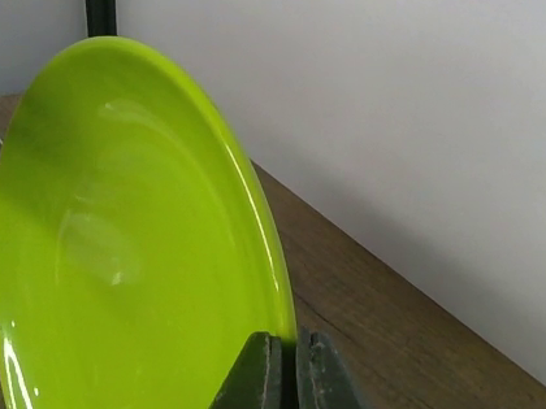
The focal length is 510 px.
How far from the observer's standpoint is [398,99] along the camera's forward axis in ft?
1.261

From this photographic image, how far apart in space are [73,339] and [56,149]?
0.066m

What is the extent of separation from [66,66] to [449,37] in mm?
271

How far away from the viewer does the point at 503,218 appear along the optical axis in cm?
35.4

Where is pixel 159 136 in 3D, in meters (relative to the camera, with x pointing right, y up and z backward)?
(-0.031, 0.018, -0.137)

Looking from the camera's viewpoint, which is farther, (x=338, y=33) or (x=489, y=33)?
(x=338, y=33)

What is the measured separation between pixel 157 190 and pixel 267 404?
8.6cm

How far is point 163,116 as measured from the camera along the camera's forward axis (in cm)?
13.3

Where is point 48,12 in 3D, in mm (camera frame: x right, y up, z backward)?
(-283, 243, -627)

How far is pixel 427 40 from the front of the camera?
1.145 ft

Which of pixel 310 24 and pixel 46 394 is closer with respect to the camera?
pixel 46 394

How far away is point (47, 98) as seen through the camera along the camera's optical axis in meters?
0.158

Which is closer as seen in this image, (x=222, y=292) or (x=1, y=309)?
(x=222, y=292)

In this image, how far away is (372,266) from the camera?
446mm

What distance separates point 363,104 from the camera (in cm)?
41.1

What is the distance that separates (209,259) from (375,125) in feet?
0.996

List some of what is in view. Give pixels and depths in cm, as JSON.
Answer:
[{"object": "lime-green plate", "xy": [113, 272], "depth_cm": 16.3}]

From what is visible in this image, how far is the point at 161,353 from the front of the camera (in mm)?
151
